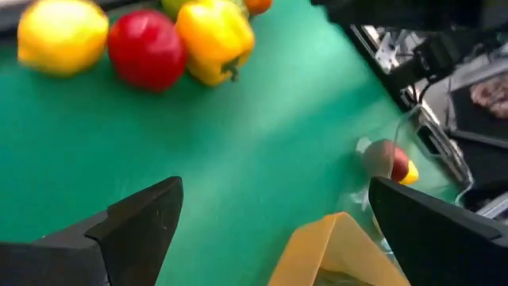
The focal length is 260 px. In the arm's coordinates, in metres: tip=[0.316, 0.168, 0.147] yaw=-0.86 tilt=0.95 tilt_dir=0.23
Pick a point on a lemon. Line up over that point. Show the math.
Lemon: pixel (62, 28)
Where the gripper would land: (171, 232)
Gap right in the image ≈ -0.116 m
Gap up in the image ≈ 0.130 m
Image right, in the arm's axes = (cos(yaw), sin(yaw)) = (cos(-0.86), sin(-0.86)) = (0.652, -0.758)
Image up, in the arm's axes = (-sin(yaw), cos(yaw)) = (0.758, 0.652)
Move = gap right × image right + gap up × image up = -0.116 × (0.652, -0.758) + 0.130 × (0.758, 0.652) = (0.023, 0.173) m
Goal = tip + move = (0.316, 0.168) + (0.023, 0.173) = (0.339, 0.341) m
Length of the move = √(0.023² + 0.173²) = 0.175 m
Lined up before the move (within 0.02 m)? 0.175 ≥ 0.02, so no
